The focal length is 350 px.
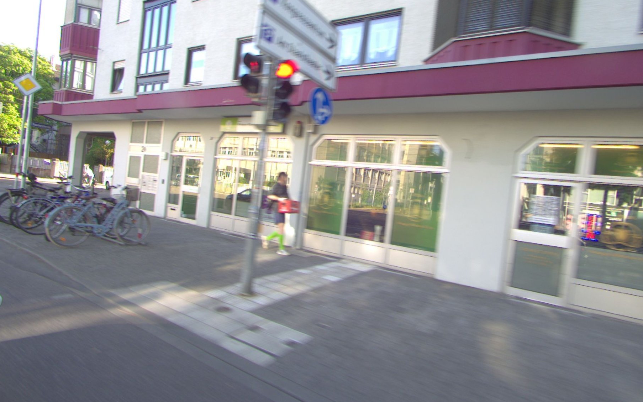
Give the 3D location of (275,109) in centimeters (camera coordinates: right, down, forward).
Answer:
(-62, -118, 473)

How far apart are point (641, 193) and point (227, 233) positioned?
1081cm

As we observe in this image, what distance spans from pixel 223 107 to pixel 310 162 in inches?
109

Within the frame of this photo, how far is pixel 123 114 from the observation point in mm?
12826

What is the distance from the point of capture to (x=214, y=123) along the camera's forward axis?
11.2 m

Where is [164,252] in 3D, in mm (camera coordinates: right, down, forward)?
(-3099, 982, 7018)

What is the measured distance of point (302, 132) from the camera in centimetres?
924

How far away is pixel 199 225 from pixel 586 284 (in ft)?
33.1

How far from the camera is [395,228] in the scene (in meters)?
7.86

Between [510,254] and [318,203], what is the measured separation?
4.53 meters

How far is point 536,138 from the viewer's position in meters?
6.42

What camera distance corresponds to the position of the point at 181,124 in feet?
39.9

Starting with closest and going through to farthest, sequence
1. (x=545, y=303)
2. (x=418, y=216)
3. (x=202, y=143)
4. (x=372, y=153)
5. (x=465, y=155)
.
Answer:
1. (x=545, y=303)
2. (x=465, y=155)
3. (x=418, y=216)
4. (x=372, y=153)
5. (x=202, y=143)

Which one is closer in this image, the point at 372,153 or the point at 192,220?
the point at 372,153

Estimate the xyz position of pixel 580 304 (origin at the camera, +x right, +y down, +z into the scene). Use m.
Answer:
(4.51, 1.73, 5.96)

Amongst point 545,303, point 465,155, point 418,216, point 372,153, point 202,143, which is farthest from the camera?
point 202,143

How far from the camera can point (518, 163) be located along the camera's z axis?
6583mm

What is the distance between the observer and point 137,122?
13655 millimetres

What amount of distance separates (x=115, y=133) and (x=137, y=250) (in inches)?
379

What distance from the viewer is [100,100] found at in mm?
15228

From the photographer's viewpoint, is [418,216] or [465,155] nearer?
[465,155]

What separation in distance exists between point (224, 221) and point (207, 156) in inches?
84.5

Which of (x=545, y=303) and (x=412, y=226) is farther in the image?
(x=412, y=226)
